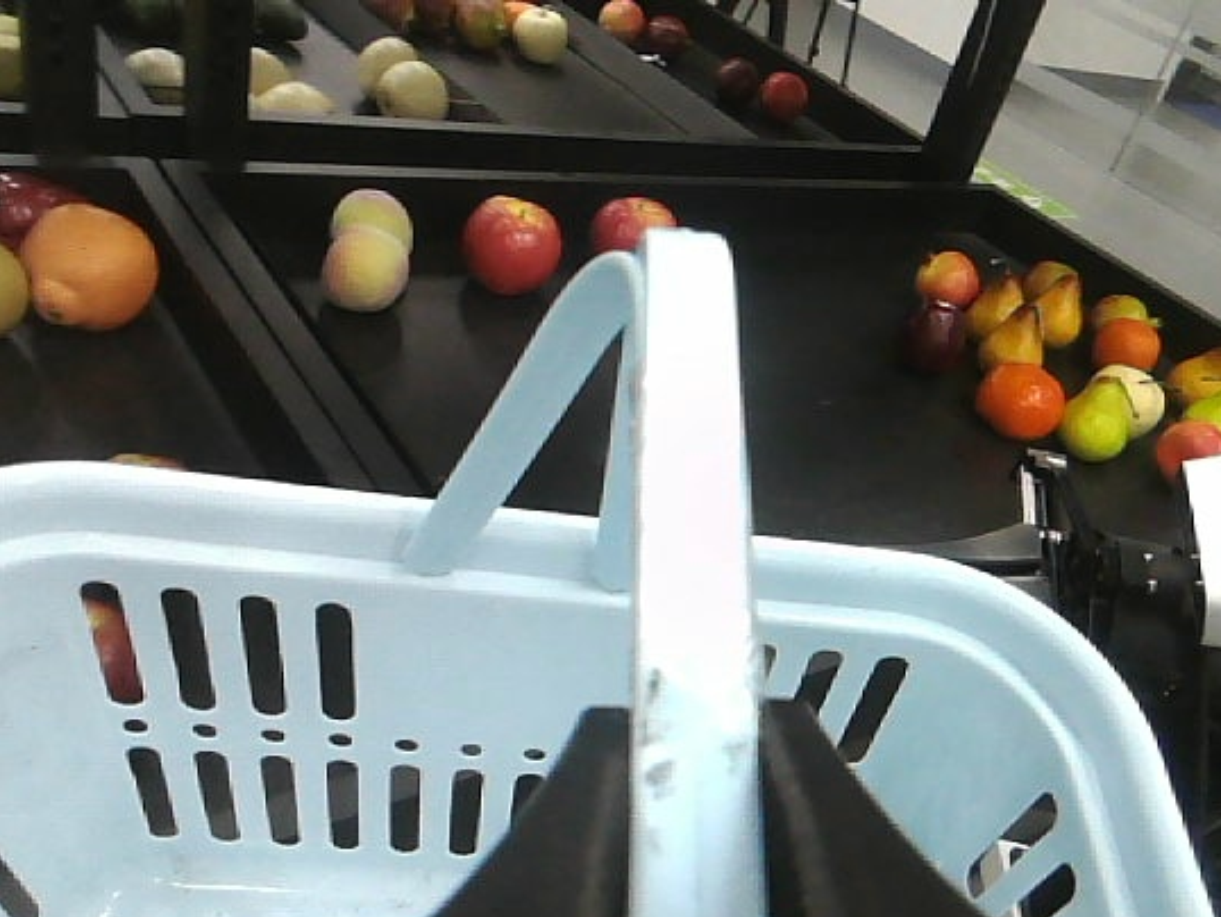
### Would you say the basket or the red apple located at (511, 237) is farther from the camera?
Comparing the red apple located at (511, 237) and the basket, the more distant object is the red apple.

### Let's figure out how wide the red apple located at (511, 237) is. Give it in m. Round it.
Edge to edge, the red apple located at (511, 237) spans 0.09 metres.

